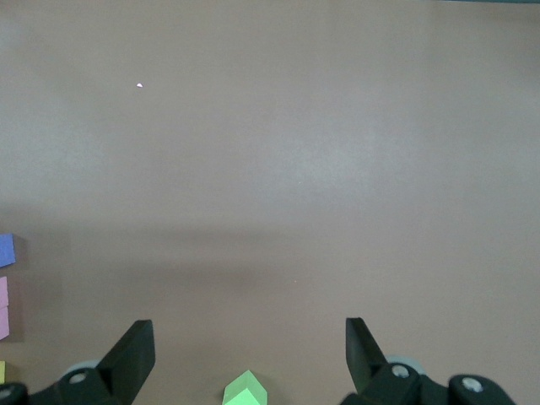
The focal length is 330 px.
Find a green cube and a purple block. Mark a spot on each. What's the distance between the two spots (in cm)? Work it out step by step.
Green cube: at (245, 391), depth ~ 59.3 cm
Purple block: at (6, 240), depth ~ 63.2 cm
Difference in the image plane ~ 54.4 cm
Depth difference = 63.2 - 59.3 = 3.9 cm
Distance = sqrt(difference in the image plane**2 + depth difference**2) = sqrt(54.4**2 + 3.9**2) = 54.5 cm
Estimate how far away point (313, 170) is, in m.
0.62
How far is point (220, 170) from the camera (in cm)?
62.8
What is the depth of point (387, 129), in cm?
61.4
